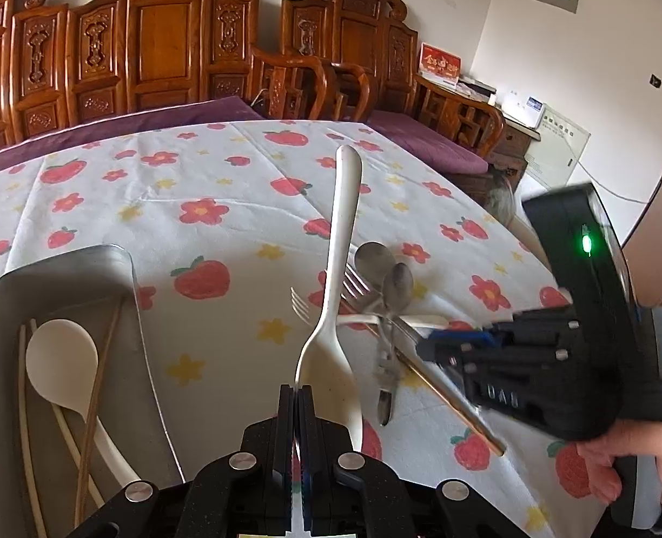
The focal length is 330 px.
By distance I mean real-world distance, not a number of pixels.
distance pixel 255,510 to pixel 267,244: 11 in.
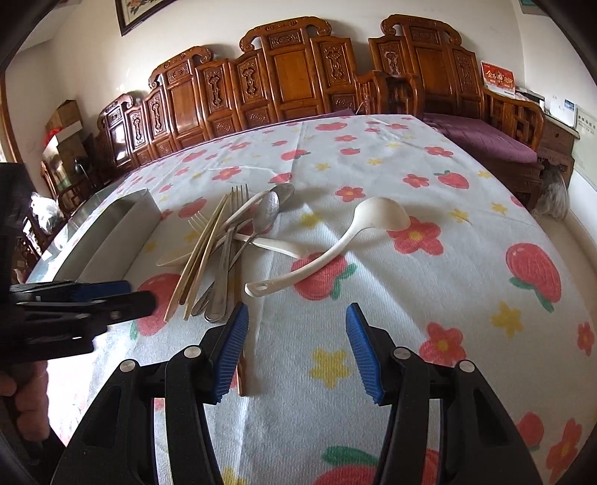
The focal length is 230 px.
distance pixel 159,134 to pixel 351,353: 67 in.
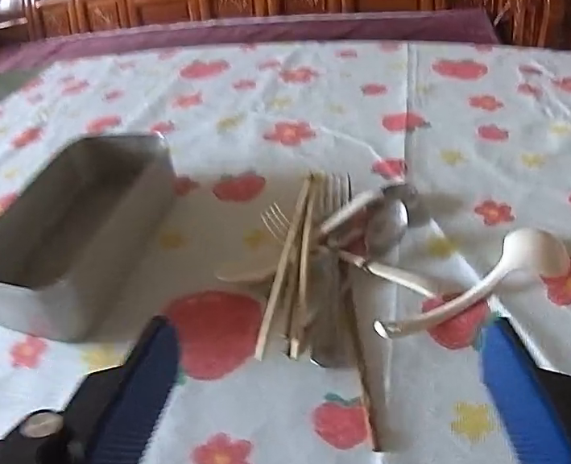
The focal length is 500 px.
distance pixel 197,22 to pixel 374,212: 47 in.
